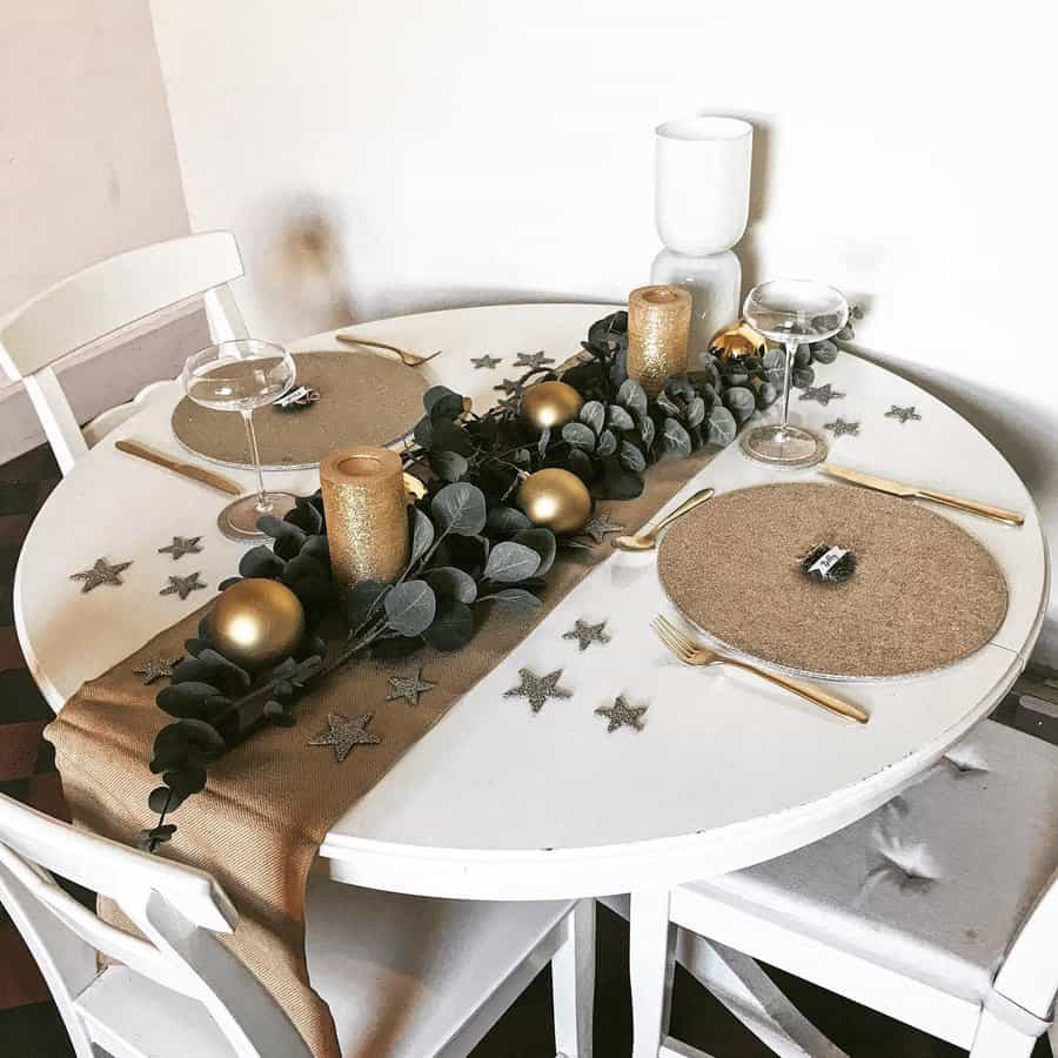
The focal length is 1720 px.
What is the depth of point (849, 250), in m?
2.04
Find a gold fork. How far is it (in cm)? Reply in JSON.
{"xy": [714, 658], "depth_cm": 150.6}
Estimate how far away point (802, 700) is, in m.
1.47
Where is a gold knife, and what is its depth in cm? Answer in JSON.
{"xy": [923, 494], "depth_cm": 170.7}
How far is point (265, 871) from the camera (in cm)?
137.2
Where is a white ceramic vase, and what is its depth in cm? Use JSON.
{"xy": [702, 218], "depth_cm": 196.3}
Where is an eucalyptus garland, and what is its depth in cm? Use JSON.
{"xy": [452, 541], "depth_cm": 159.0}
